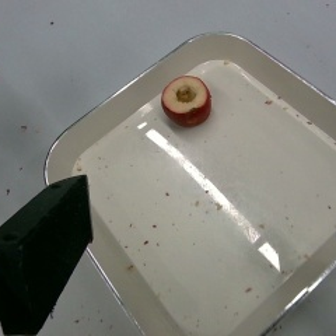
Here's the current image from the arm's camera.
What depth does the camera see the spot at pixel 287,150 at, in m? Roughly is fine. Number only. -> 0.17
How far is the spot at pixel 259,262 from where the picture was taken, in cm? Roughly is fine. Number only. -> 15
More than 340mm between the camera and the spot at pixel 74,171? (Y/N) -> N
